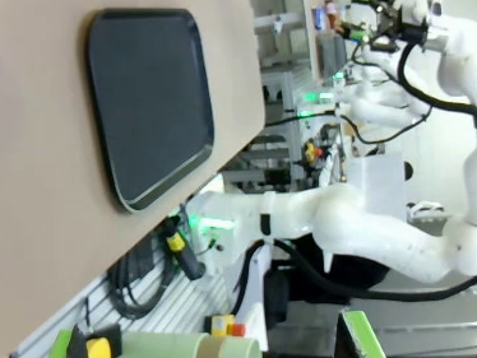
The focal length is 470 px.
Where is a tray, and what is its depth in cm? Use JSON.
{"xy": [149, 102], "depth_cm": 65.9}
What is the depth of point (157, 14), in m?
0.669
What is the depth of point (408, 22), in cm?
87.0
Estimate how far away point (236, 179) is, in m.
2.730
